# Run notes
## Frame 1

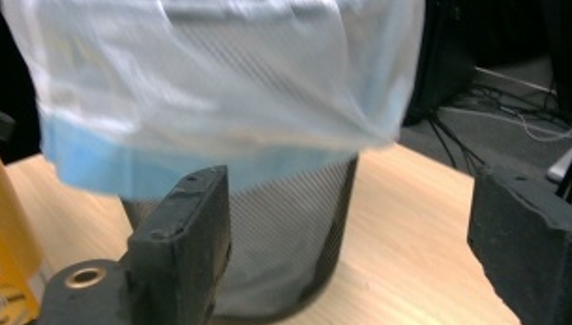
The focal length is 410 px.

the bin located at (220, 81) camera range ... 186 millimeters.
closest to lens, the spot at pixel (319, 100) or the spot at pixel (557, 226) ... The spot at pixel (557, 226).
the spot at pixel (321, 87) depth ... 204 millimeters.
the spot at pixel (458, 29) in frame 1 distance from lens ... 1677 millimeters.
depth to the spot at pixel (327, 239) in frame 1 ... 363 millimeters.
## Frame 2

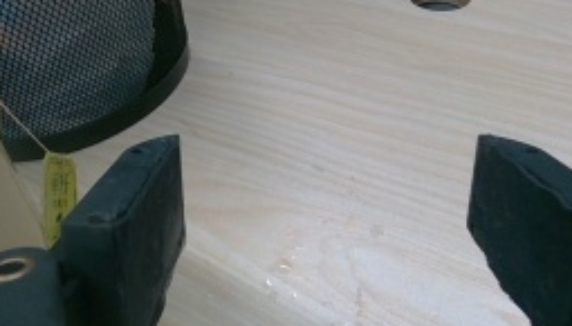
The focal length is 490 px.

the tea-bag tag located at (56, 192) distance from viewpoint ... 160 millimeters.
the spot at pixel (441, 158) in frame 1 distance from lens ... 1670 millimeters.
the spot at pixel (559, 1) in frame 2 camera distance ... 376 millimeters.
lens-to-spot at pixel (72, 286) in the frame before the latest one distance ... 66 millimeters.
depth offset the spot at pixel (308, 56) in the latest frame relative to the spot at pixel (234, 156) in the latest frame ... 64 millimeters.
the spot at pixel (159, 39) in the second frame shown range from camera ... 320 millimeters.
